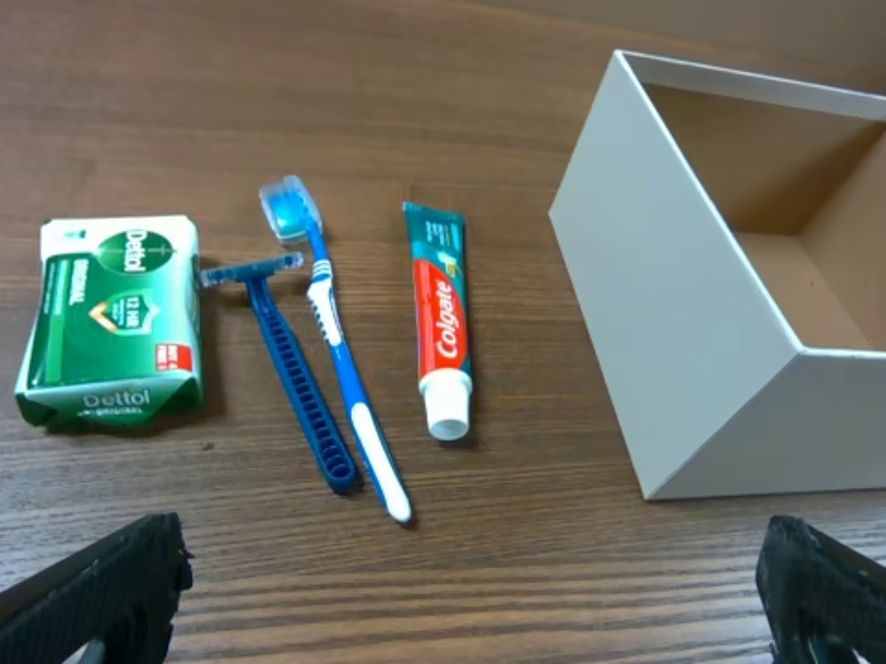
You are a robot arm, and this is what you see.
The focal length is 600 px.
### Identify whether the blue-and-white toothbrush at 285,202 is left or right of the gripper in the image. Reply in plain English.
Left, that's it.

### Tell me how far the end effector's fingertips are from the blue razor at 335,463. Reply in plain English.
Distance is 0.138 m.

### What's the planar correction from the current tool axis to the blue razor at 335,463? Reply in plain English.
It's 0.051 m to the left and 0.070 m down in the gripper's frame.

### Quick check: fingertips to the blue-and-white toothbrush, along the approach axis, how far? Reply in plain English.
That'd be 0.231 m.

